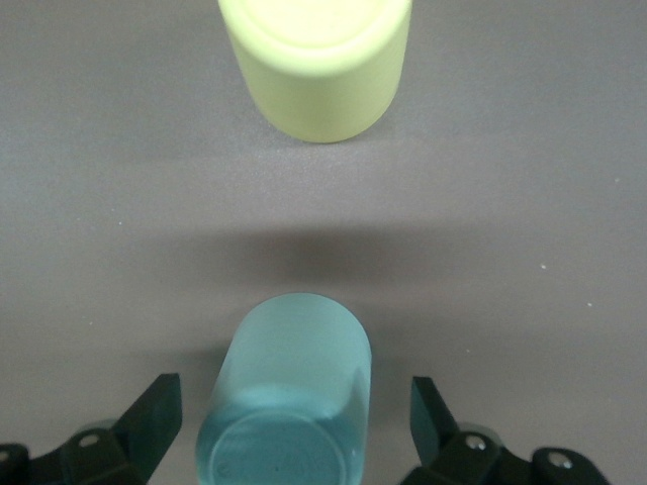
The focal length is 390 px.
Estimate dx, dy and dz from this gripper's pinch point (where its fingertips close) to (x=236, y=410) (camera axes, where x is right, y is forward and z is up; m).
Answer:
(-0.018, -0.041, 0.007)

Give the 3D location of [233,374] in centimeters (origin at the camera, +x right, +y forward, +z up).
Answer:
(-3.4, 14.2, -4.7)

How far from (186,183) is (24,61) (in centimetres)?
9.7

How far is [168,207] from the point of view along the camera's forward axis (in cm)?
19.7

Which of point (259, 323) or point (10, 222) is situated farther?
point (10, 222)

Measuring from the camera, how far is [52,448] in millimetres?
216

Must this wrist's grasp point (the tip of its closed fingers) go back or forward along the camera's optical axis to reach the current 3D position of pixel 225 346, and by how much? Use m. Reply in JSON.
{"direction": "forward", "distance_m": 0.043}

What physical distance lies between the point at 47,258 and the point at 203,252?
8.3 centimetres

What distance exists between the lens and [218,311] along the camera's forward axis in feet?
0.669

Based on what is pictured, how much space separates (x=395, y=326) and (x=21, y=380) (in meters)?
0.204

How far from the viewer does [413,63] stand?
7.33 inches

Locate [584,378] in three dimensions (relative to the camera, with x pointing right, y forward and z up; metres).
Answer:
(0.136, 0.204, -0.071)

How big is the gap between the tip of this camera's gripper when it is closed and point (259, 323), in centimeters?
3.4

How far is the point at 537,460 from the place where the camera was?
97mm

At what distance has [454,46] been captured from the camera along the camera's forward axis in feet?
0.606

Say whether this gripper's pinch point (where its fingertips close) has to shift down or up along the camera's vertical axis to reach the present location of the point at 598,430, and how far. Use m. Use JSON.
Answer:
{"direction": "down", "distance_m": 0.040}

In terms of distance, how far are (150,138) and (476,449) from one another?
0.189 m

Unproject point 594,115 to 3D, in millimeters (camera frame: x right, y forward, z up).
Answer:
(130, 187, 62)

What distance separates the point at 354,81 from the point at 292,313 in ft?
0.339

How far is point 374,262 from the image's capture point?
0.199 metres

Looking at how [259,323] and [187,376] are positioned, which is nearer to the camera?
[259,323]

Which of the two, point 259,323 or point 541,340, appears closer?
point 259,323

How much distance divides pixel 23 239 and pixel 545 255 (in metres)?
0.268

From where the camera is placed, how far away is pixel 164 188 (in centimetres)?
19.6

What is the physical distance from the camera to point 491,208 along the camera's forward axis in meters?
0.194
